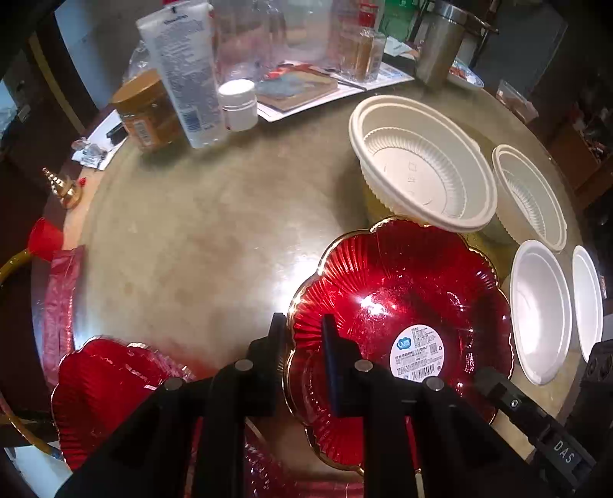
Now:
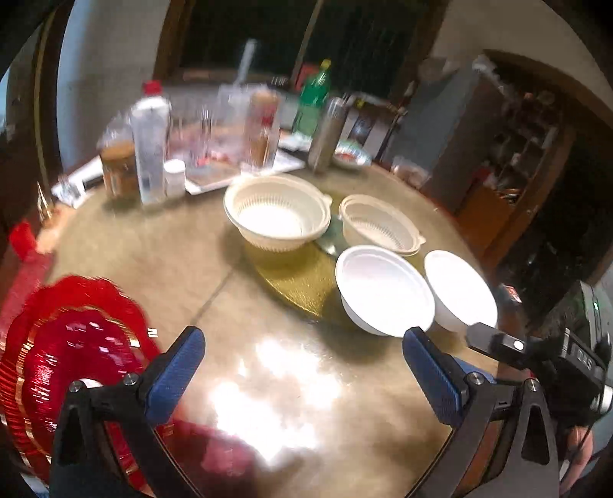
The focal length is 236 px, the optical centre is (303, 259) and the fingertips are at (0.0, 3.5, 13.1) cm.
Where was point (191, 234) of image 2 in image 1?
[279, 187]
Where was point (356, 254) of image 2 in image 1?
[525, 254]
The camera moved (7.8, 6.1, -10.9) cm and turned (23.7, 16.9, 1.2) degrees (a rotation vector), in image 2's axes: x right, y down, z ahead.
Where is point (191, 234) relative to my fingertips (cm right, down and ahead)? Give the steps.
Match in image 1: (279, 187)
Lens distortion: small
Without the rotation = (279, 187) rotated by (-23.7, -16.9, -1.2) degrees = (205, 287)
Shift in y = 287 − 234 = 53 px
Pixels from centre = 287 − 259 = 28 px
Depth = (focal length × move down − pixels from centre × move ahead) ÷ shift = (236 × 6.1 − 28 × (-10.9)) ÷ 53 = (1439.6 − (-305.2)) ÷ 53 = 1744.8 ÷ 53 = 32.9 cm
Right of the camera ≈ -17.1 cm
Down from the camera ≈ -3.8 cm
Offset = (right, down, depth) − fingertips = (-17.1, -3.8, 32.9) − (0.0, 3.5, 13.1) = (-17.1, -7.3, 19.8) cm
Would closing now pinch that exact spot? no
